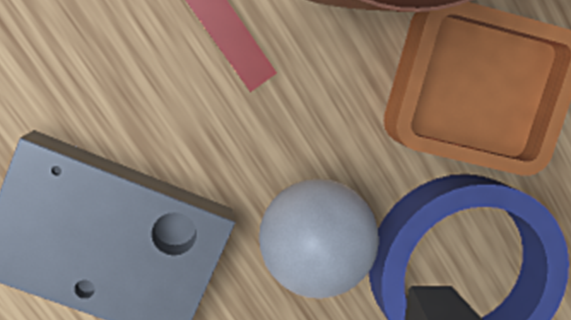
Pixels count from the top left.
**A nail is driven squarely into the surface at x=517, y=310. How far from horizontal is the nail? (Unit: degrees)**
around 0°

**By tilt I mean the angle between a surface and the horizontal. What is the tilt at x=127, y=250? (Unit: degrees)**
around 0°

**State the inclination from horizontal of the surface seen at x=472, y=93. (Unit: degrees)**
around 0°

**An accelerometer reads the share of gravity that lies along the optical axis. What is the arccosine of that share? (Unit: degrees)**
around 14°

